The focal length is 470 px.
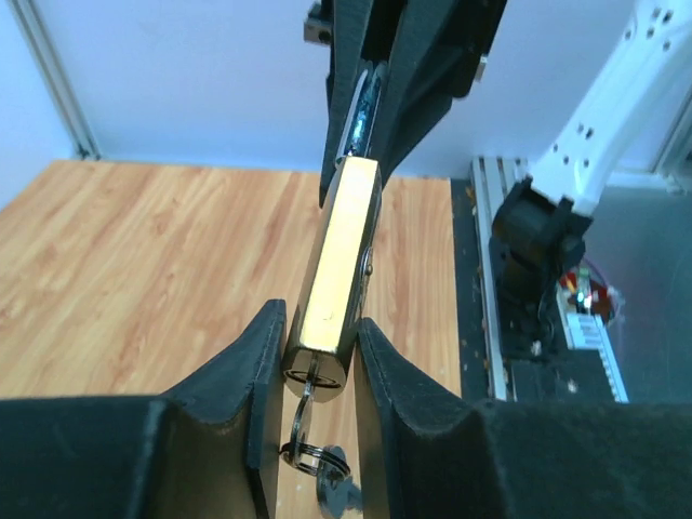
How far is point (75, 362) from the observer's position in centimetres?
50.9

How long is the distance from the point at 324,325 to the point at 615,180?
792 millimetres

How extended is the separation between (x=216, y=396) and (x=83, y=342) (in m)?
0.543

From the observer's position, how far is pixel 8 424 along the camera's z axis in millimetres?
33

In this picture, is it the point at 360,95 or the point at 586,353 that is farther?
the point at 586,353

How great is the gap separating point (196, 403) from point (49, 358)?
0.551 meters

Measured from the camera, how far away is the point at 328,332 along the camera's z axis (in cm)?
9.5

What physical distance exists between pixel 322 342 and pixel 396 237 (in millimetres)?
570

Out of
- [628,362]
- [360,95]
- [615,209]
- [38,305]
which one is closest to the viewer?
[360,95]

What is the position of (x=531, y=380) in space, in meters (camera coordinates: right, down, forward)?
(0.193, 0.126, 0.490)

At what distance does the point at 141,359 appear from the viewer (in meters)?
0.512

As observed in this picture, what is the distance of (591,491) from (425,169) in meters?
0.832

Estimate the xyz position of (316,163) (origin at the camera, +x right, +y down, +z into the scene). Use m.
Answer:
(-0.055, -0.174, 0.855)

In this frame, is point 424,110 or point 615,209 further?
point 615,209

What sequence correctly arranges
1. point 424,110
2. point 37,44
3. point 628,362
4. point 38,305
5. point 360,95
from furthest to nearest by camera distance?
point 37,44, point 38,305, point 628,362, point 424,110, point 360,95

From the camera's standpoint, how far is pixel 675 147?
73.9cm

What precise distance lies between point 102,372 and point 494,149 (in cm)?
67.2

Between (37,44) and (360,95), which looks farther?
(37,44)

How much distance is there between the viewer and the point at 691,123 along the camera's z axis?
71.7cm

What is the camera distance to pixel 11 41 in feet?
2.338

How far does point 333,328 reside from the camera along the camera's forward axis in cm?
9.6

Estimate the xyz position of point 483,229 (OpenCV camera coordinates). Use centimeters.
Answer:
(19.5, -4.2, 67.1)

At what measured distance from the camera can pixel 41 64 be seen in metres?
0.768
